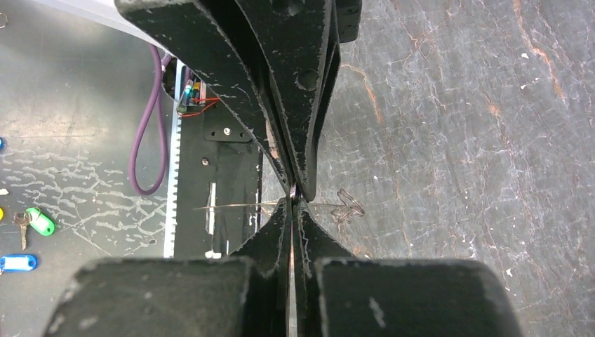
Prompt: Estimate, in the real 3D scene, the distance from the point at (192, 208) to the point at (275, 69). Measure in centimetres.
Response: The segment joining the point at (192, 208) and the point at (275, 69) has a length of 36.3 cm.

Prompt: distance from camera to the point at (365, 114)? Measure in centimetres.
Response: In this image, the depth of the point at (365, 114) is roughly 43.5 cm.

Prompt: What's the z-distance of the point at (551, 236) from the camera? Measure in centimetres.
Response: From where the picture was taken, the point at (551, 236) is about 42.2 cm away.

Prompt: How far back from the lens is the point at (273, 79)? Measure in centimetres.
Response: The distance between the lens and the point at (273, 79) is 10.6 cm.

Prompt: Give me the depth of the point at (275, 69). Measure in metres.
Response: From the lens, the point at (275, 69) is about 0.095 m away.

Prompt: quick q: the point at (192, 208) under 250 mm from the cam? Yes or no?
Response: no

